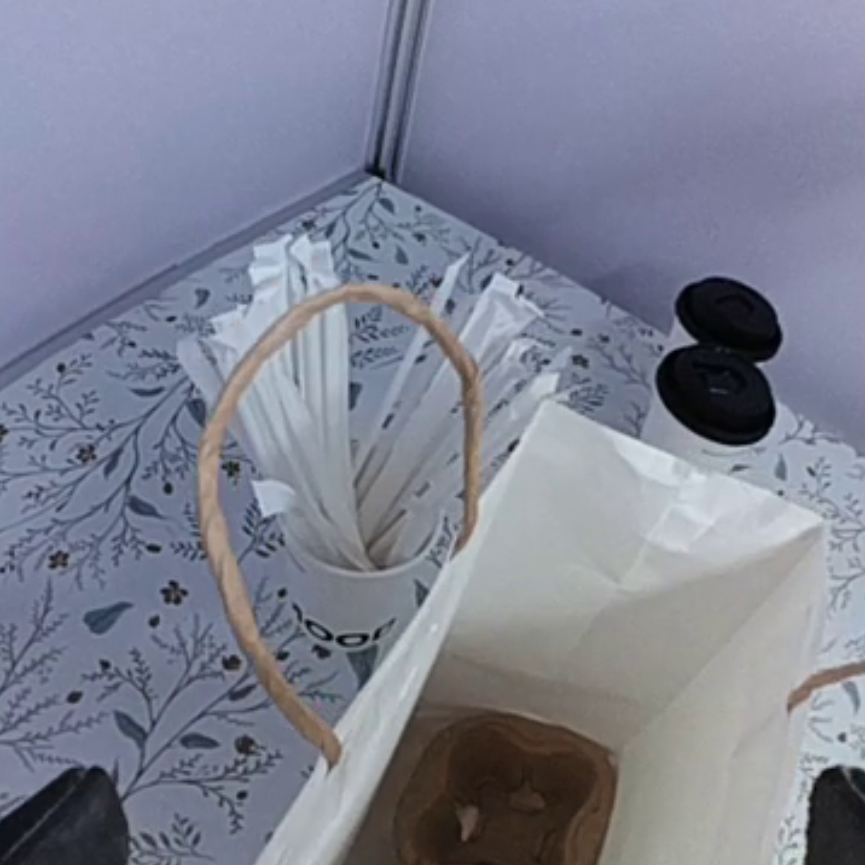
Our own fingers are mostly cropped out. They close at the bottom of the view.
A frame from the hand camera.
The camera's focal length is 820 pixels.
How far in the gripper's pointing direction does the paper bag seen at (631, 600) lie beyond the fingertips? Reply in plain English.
The remaining forward travel before the fingers are even with the paper bag seen at (631, 600) is 0.192 m.
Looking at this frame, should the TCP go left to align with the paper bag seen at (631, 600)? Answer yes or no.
No.
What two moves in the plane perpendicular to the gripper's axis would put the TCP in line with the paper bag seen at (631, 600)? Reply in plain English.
To line the gripper up with the paper bag seen at (631, 600) in its own frame, it should move 0.066 m to the right and 0.118 m down.
